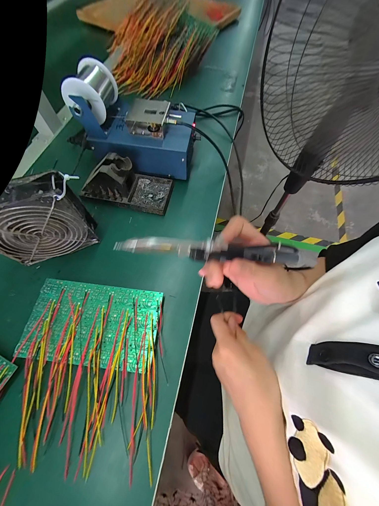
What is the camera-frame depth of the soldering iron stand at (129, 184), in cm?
34.5
